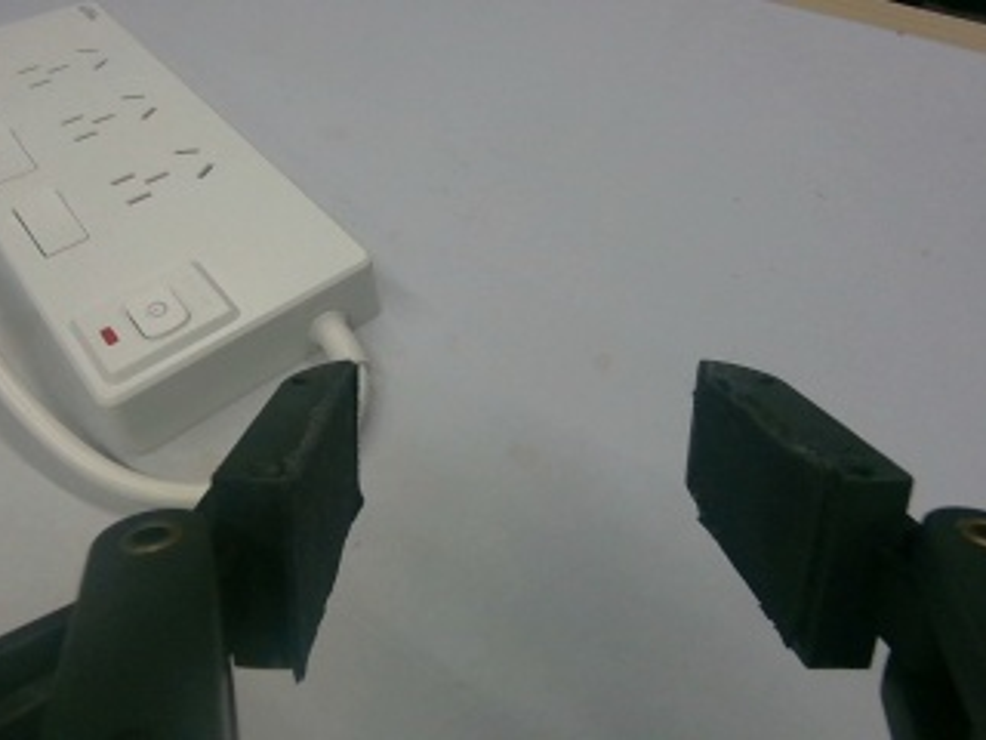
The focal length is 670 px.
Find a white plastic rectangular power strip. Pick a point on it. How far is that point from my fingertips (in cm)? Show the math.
Where the fingertips would meet: at (517, 408), depth ≈ 11.2 cm
White plastic rectangular power strip: at (177, 254), depth ≈ 20.0 cm
Forward = object depth − fingertip depth = 20.0 − 11.2 = 8.8 cm
Right of the fingertips ≈ -9.5 cm
Down from the fingertips ≈ -4.1 cm
Straight-line distance = √(forward² + right² + down²) = √(8.8² + (-9.5)² + (-4.1)²) = 13.6 cm
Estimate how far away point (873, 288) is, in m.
0.233
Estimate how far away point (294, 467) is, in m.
0.073
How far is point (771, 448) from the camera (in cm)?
8.0
